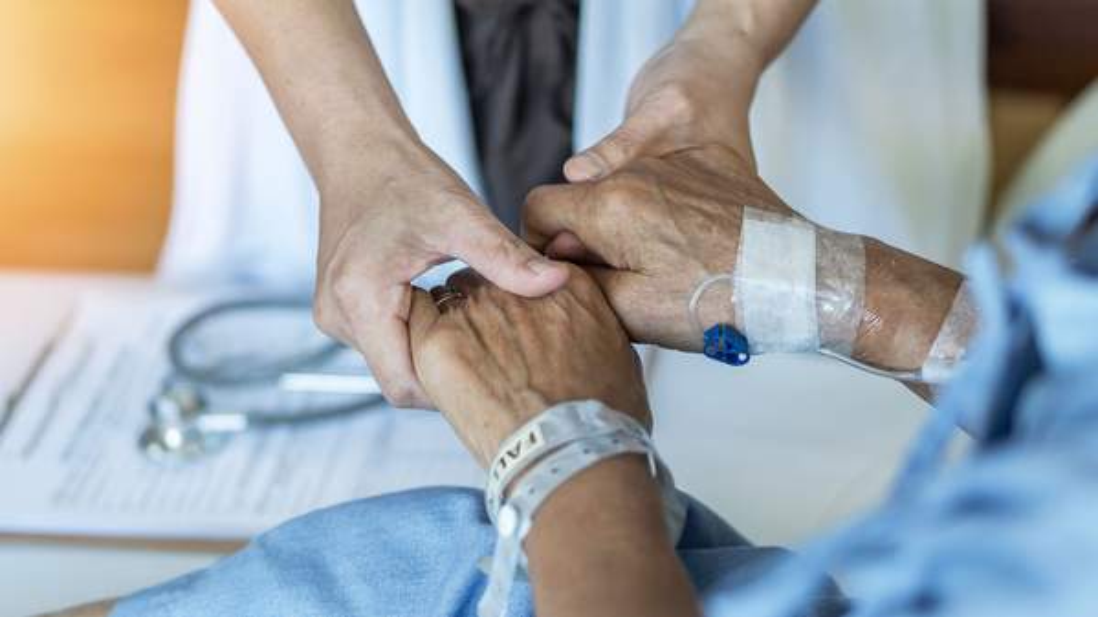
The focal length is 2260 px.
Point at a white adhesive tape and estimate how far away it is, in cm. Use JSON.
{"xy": [776, 282], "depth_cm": 121.9}
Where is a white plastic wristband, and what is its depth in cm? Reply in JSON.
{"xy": [550, 440], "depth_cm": 107.6}
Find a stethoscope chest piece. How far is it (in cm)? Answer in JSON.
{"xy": [178, 427], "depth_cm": 153.8}
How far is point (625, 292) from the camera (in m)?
1.25
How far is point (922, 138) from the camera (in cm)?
179.4
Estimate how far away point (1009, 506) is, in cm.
83.3
